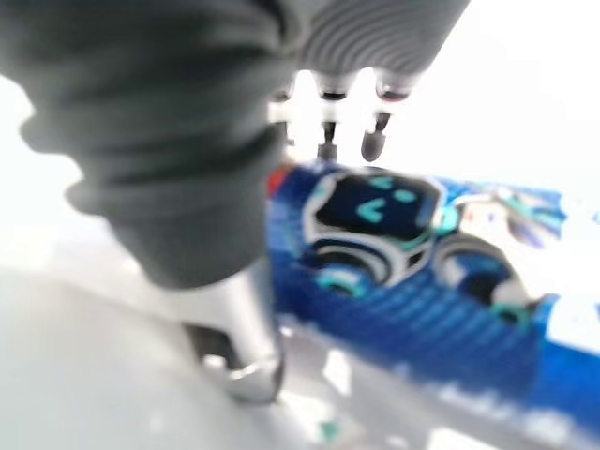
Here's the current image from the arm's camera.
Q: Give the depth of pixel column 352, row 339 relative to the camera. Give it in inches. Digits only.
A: 3.6
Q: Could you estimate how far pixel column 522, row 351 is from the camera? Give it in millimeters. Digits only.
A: 73
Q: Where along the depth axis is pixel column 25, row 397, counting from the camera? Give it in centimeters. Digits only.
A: 11.2
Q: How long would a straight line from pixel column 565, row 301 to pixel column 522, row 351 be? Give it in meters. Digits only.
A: 0.016
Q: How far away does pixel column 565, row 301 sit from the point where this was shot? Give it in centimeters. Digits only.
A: 7.1
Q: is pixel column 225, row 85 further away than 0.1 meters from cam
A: no
